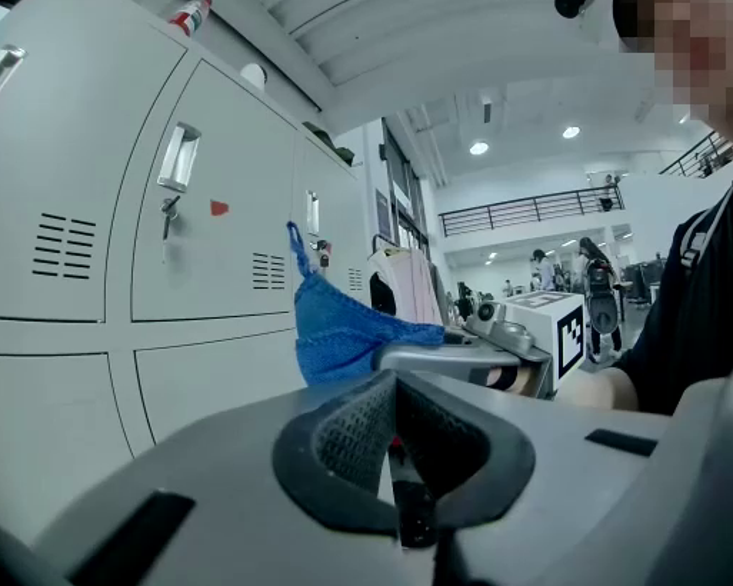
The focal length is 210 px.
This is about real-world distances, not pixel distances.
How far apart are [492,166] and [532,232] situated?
2070mm

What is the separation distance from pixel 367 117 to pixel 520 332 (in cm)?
166.7

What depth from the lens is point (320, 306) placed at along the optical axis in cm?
11.8

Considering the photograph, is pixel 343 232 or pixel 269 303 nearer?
pixel 269 303

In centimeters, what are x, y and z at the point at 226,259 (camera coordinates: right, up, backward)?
(-21.0, 4.6, -29.7)

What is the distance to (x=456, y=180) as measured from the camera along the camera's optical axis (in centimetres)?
487.8

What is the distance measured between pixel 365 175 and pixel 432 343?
198.3 cm

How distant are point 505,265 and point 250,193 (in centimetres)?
562.4

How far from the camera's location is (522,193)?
4410 mm

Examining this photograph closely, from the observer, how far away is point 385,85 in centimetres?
101.6

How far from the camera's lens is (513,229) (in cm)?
452.4

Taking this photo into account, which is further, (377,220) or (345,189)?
(377,220)

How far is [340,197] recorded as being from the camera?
0.592 metres

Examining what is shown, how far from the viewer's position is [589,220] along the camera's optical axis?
12.636ft

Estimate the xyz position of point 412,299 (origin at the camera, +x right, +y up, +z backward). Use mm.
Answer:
(289, -43, -1350)

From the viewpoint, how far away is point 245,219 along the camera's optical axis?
1.064 ft

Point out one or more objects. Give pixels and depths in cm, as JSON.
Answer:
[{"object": "blue cloth", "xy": [343, 330], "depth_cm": 12.1}]

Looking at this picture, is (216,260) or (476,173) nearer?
(216,260)
